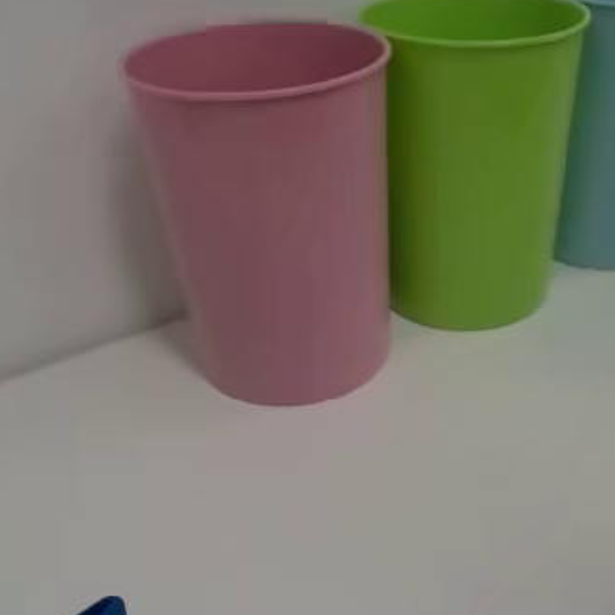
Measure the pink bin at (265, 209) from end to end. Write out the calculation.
Actual span ~ 26.6 cm
Edge pixels: (257, 23), (257, 404)
Apparent span = 404 - 23 = 381 px
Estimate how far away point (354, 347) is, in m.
0.533
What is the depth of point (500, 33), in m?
0.591
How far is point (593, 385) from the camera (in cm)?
55.5
